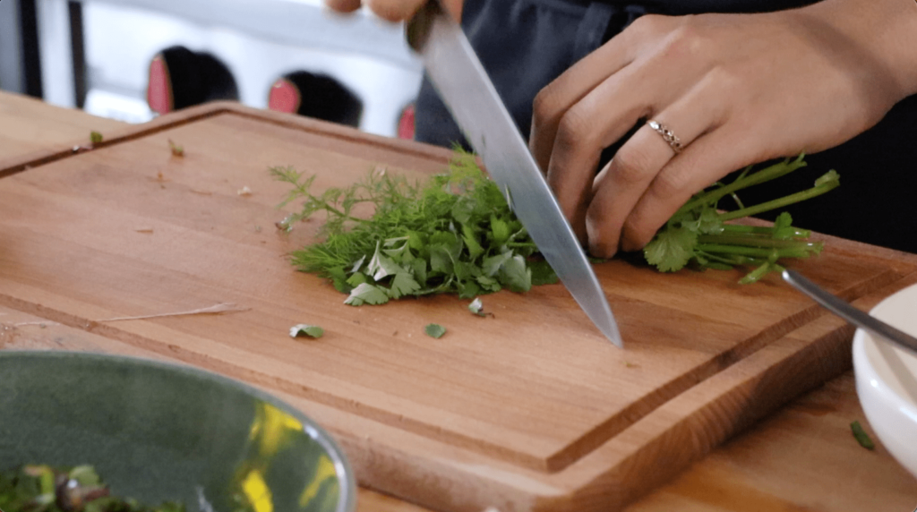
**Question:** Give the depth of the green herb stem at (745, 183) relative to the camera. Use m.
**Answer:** Its depth is about 0.710 metres.

